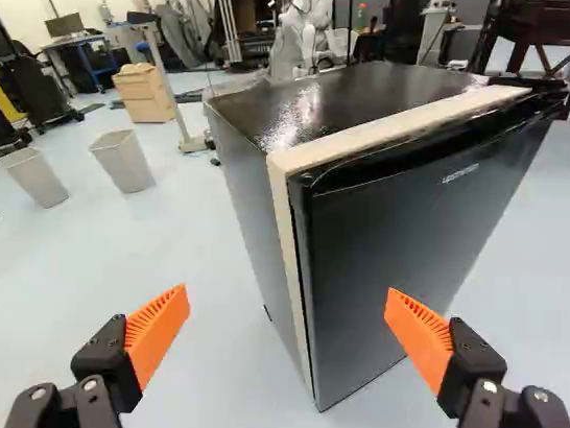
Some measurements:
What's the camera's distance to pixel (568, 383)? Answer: 0.649 m
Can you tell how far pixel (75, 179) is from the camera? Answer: 2.221 m
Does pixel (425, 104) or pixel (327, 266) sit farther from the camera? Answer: pixel (425, 104)
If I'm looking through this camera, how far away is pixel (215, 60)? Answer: 5.947 m
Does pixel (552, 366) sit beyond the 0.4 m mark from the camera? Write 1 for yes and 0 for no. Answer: 1
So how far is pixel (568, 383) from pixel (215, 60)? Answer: 7.025 m
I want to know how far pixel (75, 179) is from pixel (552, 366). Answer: 3.165 m
